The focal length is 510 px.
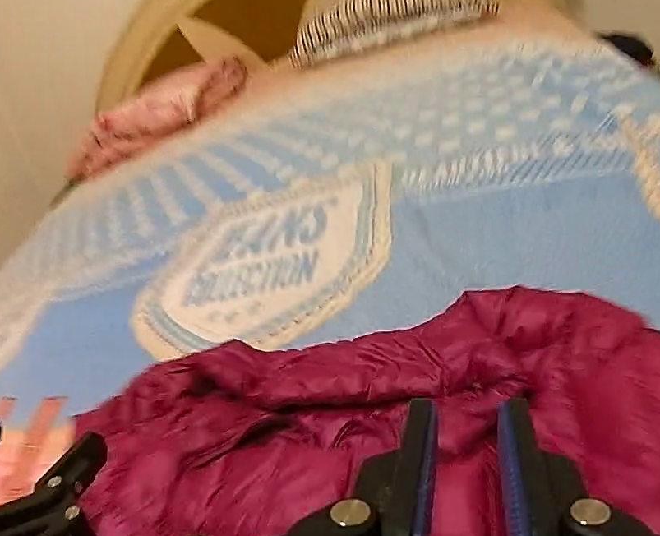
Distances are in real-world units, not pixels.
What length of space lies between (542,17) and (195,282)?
1.135 m

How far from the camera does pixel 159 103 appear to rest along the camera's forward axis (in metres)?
1.347

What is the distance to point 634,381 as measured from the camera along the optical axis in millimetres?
206

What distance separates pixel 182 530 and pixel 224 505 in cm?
3.4

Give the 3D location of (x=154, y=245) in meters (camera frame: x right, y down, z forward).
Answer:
(-0.272, -0.035, 0.745)

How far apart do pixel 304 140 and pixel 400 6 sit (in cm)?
69.6

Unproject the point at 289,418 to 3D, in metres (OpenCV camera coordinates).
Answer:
(-0.029, 0.097, 0.319)

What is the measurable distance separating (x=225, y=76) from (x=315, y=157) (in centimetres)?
95.4

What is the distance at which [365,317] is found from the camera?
41.2cm

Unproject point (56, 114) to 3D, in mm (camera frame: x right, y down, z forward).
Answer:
(-1280, -670, 1974)

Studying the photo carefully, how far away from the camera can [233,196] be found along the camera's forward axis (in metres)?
0.761

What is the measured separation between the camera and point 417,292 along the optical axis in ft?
1.343

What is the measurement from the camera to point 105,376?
1.671ft

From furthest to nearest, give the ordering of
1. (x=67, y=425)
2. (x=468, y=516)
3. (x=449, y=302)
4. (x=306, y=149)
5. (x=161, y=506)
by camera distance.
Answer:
1. (x=306, y=149)
2. (x=67, y=425)
3. (x=449, y=302)
4. (x=161, y=506)
5. (x=468, y=516)

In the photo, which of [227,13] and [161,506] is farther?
[227,13]

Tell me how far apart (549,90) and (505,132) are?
0.471ft

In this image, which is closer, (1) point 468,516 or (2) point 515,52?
(1) point 468,516

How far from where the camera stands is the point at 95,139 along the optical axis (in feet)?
4.602

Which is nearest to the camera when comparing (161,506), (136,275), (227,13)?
(161,506)

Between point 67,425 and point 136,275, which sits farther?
point 136,275

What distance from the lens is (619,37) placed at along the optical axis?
1282mm

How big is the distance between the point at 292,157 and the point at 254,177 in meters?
0.069

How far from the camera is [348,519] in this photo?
73mm
